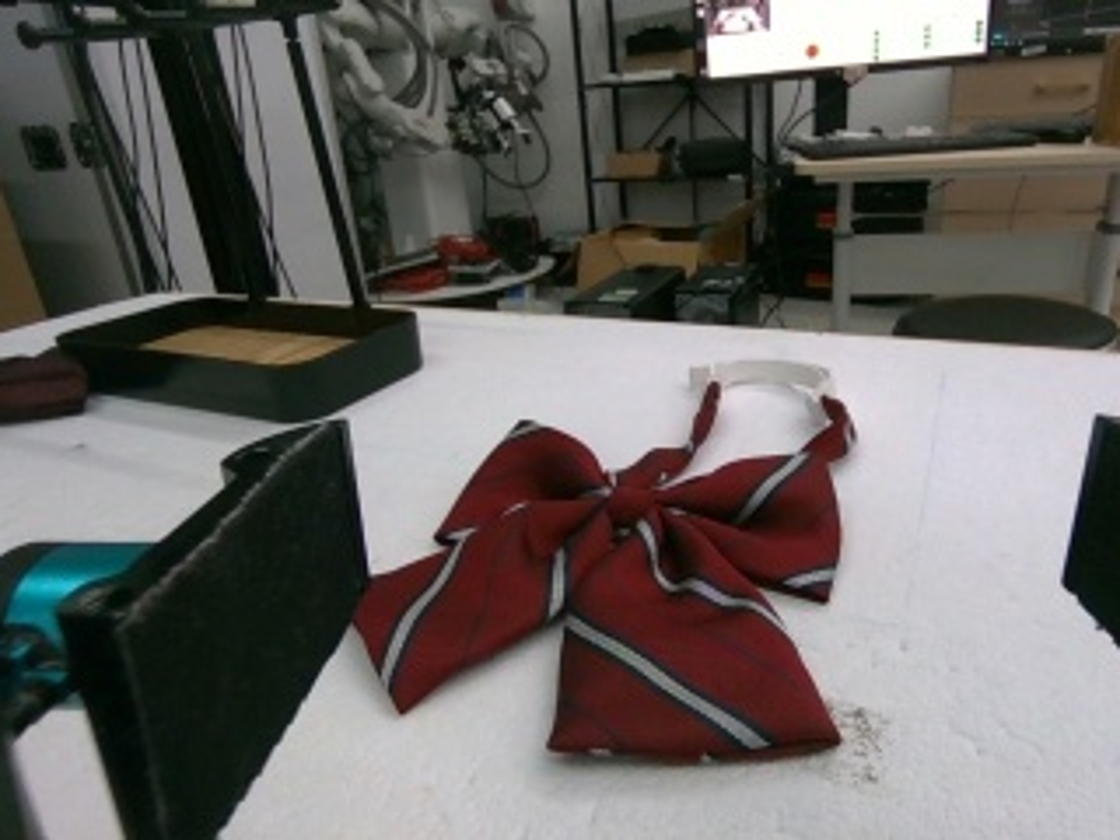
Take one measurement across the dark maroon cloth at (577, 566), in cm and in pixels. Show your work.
Physical size ~ 12.1 cm
Opposite edges: (424, 559), (830, 578)
Size in pixels = sqrt((830 - 424)**2 + (578 - 559)**2) = 406 px
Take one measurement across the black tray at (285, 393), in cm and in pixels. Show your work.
Physical size ~ 19.5 cm
Opposite edges: (64, 347), (413, 370)
Size in pixels = sqrt((413 - 64)**2 + (370 - 347)**2) = 350 px
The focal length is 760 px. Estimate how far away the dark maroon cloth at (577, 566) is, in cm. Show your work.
Distance from the camera = focal length * physical size / size in pixels = 760 * 12.1 / 406 = 22.7 cm
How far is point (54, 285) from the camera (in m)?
2.04
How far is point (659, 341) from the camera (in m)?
0.44
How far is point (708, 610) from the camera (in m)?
0.20
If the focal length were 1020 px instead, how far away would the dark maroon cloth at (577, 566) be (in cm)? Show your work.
Distance from the camera = focal length * physical size / size in pixels = 1020 * 12.1 / 406 = 30.4 cm
